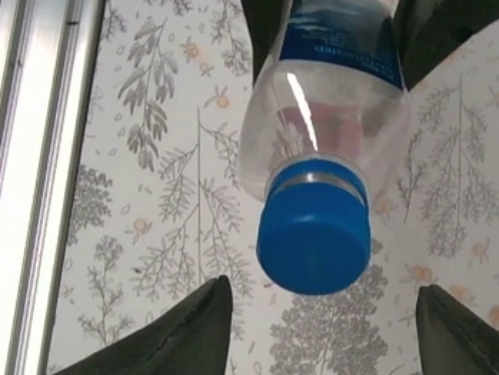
Is the bottle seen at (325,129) or the blue cap seen at (313,234) the larger object in real life? The bottle
If we moved the bottle instead of the camera, which way sideways would it need to go to be horizontally centred in the photo? Left
vertically in the picture, does the bottle go down or up to reach the blue cap seen at (313,234)? Down
